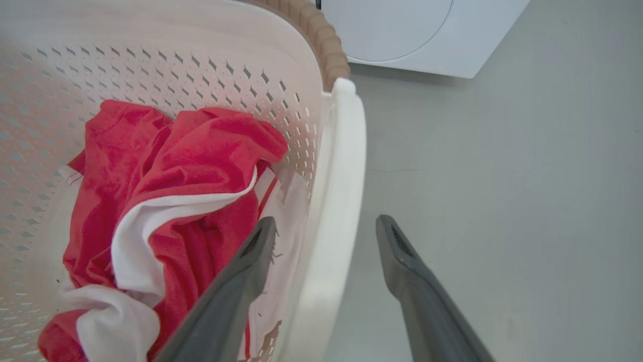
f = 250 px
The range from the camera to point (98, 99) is 0.199 m.
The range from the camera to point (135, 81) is 0.180 m.
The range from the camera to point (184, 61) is 0.158 m.
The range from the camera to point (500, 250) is 0.239 m.
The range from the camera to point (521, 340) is 0.215 m.
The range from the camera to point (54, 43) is 0.158 m.
